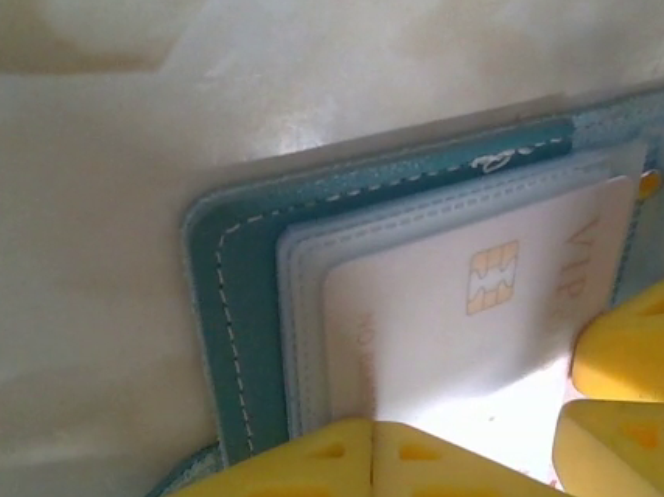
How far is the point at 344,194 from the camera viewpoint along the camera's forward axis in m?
0.078

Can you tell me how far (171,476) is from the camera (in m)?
0.091

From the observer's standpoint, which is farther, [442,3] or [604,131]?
[604,131]

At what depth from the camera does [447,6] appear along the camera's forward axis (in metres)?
0.073

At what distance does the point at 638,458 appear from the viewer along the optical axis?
79 mm

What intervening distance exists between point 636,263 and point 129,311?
9.0cm

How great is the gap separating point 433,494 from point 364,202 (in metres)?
0.037

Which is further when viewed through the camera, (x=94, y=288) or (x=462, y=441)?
(x=462, y=441)

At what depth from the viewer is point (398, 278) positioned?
3.29 inches

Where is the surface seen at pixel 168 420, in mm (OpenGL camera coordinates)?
(-22, -24, -86)

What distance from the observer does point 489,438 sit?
0.112 metres

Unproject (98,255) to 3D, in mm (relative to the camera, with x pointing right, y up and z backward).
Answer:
(-26, -1, -70)

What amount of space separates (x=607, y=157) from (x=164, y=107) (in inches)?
2.68

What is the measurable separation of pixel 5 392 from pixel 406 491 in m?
0.048

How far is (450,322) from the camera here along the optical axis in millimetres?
92

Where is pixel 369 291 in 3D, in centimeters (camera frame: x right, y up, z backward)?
(0.5, -0.6, -8.2)

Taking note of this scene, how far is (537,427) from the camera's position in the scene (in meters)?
0.118

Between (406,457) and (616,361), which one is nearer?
(406,457)

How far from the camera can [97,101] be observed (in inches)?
2.42

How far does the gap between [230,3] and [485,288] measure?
0.055 meters

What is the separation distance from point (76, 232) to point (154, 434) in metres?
0.034
